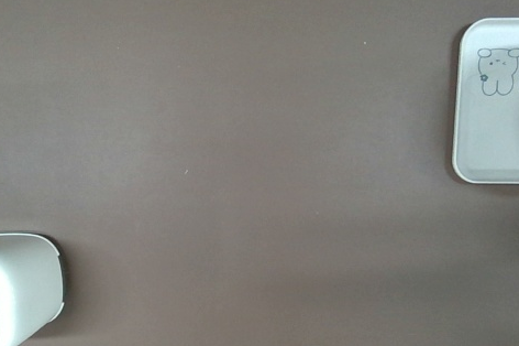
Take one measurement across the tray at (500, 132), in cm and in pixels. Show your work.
Actual size ≈ 22.1 cm
Edges: (500, 19), (500, 183)
Size in the image = 183 − 19 = 164 px
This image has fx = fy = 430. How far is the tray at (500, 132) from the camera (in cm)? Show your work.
Distance = focal length × actual size ÷ size in the image = 430 × 22.1 ÷ 164 = 57.9 cm
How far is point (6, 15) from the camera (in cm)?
59.6
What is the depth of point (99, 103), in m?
0.60
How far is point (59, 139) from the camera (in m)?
0.61
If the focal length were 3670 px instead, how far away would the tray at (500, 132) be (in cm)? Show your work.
Distance = focal length × actual size ÷ size in the image = 3670 × 22.1 ÷ 164 = 494.6 cm
